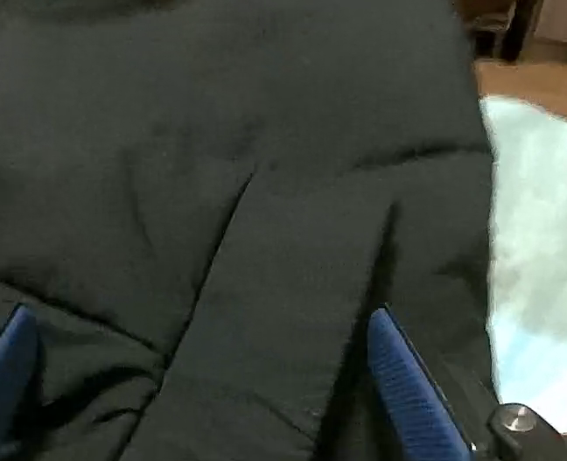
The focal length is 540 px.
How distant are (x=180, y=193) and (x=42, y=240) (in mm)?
41

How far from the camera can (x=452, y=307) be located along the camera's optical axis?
0.142m

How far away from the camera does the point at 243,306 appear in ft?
0.415

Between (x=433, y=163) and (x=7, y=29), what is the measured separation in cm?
19.3

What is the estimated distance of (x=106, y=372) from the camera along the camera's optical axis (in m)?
0.119

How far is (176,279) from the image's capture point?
13.8 cm

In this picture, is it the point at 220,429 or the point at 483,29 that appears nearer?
the point at 220,429

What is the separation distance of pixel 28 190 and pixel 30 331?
53 millimetres

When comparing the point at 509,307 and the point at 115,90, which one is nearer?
the point at 115,90

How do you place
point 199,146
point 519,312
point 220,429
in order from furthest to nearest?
point 519,312 → point 199,146 → point 220,429

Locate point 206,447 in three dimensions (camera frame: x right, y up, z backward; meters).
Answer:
(-0.015, -0.045, -0.105)

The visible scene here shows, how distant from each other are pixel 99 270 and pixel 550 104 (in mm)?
273

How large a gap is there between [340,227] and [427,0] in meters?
0.122

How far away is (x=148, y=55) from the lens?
0.179 meters

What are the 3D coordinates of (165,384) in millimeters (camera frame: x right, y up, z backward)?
(-25, -35, -116)

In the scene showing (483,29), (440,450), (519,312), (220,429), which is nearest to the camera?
(440,450)

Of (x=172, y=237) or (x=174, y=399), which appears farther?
(x=172, y=237)

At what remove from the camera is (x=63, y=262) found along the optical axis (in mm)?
133

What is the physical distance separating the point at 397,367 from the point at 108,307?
7.3 centimetres

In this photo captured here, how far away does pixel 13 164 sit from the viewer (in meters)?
0.143

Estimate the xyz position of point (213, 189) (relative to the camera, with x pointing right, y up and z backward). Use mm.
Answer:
(-20, 11, -150)

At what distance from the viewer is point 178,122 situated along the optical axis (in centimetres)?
16.2

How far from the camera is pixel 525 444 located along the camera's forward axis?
72 mm
